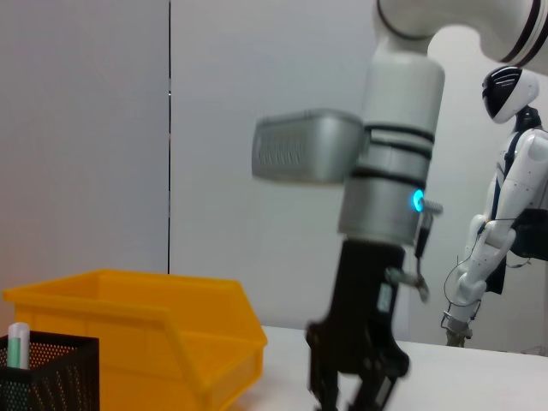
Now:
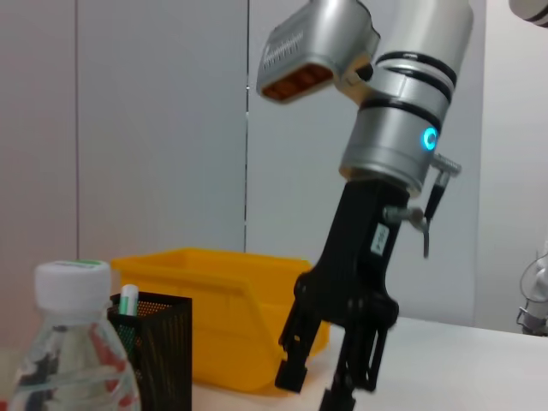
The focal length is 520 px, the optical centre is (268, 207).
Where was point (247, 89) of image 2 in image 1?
[170, 95]
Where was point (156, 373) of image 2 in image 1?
out of view
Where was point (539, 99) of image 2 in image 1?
[456, 109]
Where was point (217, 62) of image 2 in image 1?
[133, 61]
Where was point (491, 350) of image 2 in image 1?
[429, 367]
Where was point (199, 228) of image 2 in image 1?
[116, 245]
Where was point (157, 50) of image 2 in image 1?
[62, 46]
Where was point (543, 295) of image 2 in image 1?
[466, 299]
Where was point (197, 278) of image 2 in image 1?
[107, 310]
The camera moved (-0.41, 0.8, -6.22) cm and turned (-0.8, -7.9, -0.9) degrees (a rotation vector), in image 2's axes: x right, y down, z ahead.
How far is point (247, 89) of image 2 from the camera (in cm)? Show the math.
Match in image 1: (170, 95)
Lens distortion: small
With the camera's turn undone = (170, 95) rotated by (0.8, 7.9, 0.9) degrees = (244, 88)
Shift in x = 244 - 247 = -3 px, too small to triangulate
Estimated depth: about 95.8 cm
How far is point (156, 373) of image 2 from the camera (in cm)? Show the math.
Match in image 1: out of view, so can't triangulate
Estimated depth: about 42.3 cm
